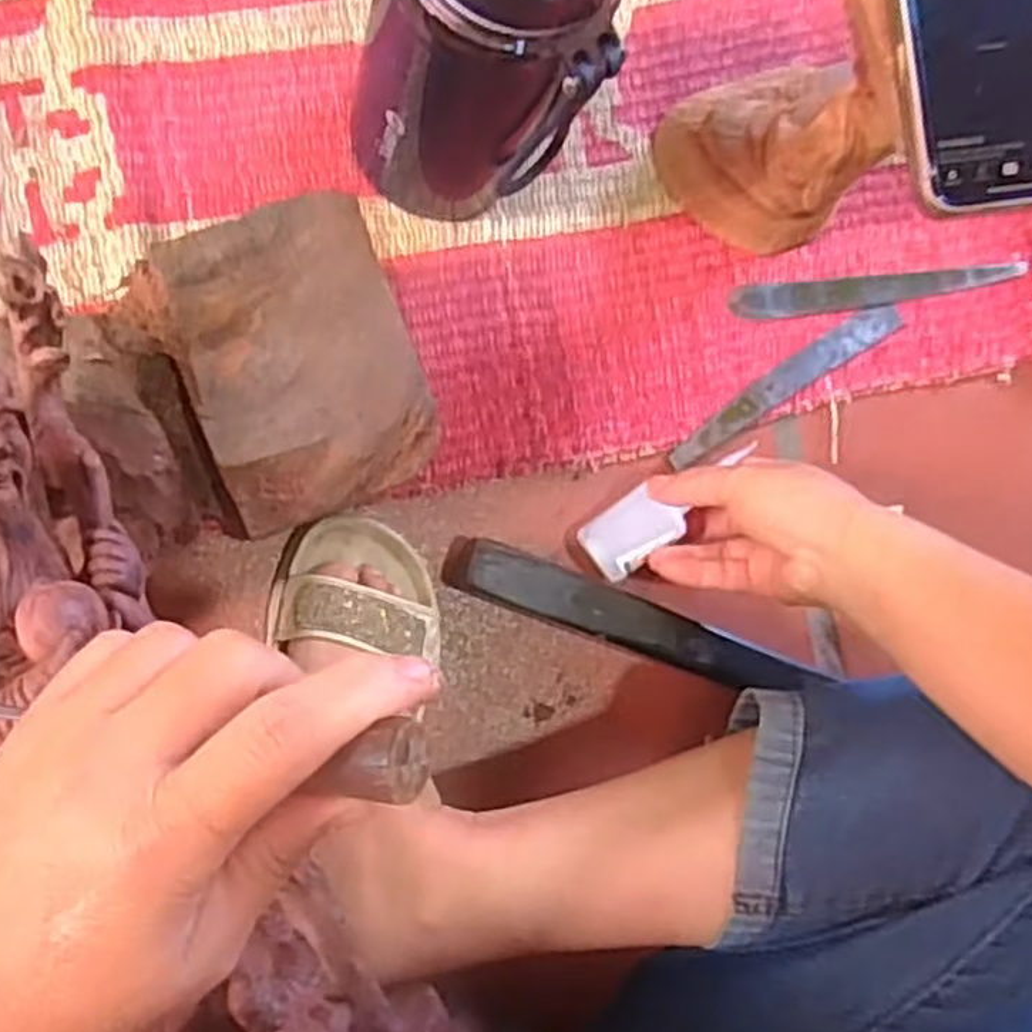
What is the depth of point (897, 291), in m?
0.574
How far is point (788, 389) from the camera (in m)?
0.567
